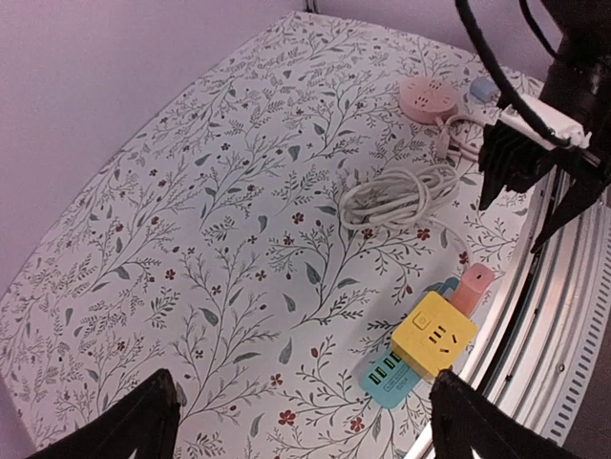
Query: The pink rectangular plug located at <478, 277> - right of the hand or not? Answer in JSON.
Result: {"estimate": true}
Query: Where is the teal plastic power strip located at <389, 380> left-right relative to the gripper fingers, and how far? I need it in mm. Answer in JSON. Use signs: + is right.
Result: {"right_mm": 86}
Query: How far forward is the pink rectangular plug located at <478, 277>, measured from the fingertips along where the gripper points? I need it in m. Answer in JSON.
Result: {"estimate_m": 0.174}
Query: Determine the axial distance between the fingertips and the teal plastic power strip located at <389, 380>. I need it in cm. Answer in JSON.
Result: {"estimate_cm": 14.1}
